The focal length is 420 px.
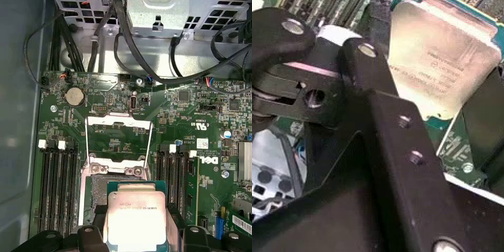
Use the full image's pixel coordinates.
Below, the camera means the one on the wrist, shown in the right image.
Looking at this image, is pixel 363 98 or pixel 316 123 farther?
pixel 316 123

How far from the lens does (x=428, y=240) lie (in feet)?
0.21

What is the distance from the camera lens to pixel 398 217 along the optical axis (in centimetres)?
6.7

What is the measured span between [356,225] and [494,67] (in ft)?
0.32

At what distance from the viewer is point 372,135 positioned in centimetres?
8.2

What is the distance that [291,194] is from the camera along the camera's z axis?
32.1 cm

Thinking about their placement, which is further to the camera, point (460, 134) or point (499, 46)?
point (460, 134)

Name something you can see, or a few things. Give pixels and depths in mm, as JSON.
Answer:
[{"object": "cpu", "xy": [442, 61], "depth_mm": 147}]

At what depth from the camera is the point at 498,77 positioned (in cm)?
14.4

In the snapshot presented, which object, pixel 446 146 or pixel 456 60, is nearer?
pixel 456 60

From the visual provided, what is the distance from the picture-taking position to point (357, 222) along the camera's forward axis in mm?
70

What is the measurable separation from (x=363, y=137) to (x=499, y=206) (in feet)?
0.11

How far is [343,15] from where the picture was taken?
217 millimetres

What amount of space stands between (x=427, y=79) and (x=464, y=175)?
0.15m

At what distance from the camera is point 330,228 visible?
67 mm

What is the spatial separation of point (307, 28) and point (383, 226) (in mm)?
58

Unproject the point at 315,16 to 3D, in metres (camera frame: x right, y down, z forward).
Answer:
(-0.033, -0.058, 0.218)

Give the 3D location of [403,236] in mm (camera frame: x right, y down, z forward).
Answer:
(4, 16, 64)
